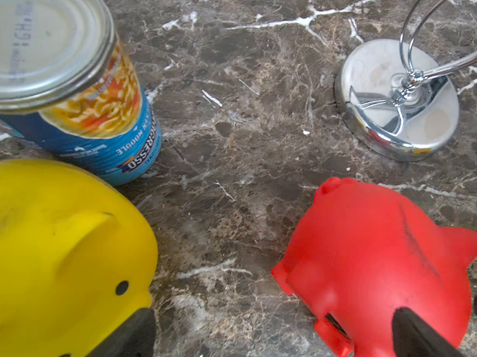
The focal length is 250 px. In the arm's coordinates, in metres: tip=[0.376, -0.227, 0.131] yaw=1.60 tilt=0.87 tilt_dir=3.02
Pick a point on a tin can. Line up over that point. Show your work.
Tin can: pixel (21, 51)
Going straight down, the gripper lands at: (247, 304)
Offset right in the image ≈ -0.126 m
Offset up in the image ≈ 0.115 m
Image right, in the arm's axes = (cos(yaw), sin(yaw)) = (cos(1.60), sin(1.60)) = (-0.029, 1.000)
Image up, in the arm's axes = (-sin(yaw), cos(yaw)) = (-1.000, -0.029)
Move = offset right * image right + offset up * image up = -0.126 * (-0.029, 1.000) + 0.115 * (-1.000, -0.029) = (-0.111, -0.129) m
New position = tip + move = (0.376, -0.227) + (-0.111, -0.129) = (0.265, -0.356) m
Distance to move = sqrt((-0.111)^2 + (-0.129)^2) = 0.170 m
Lined up already (within 0.02 m)? 0.170 >= 0.02, so no
